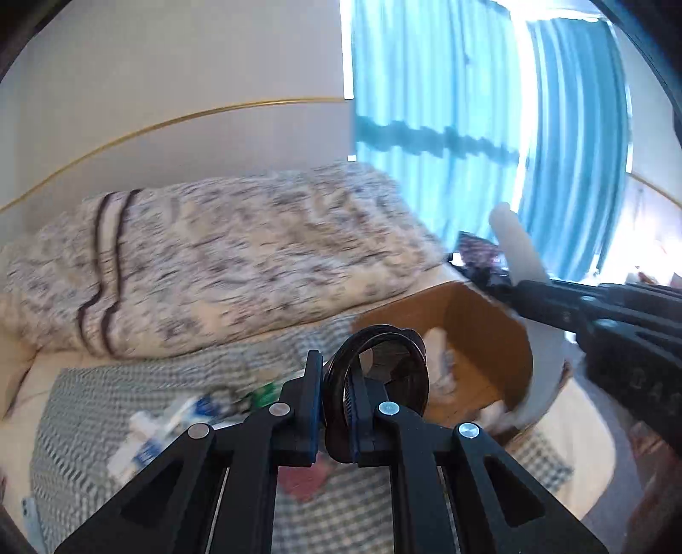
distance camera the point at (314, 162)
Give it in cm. 117.9
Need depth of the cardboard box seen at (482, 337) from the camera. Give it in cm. 41.5
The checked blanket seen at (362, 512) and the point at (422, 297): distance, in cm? 34.8
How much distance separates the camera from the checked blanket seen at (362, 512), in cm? 26.3
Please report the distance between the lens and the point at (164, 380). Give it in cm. 46.1
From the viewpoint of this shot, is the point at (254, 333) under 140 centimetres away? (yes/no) Yes
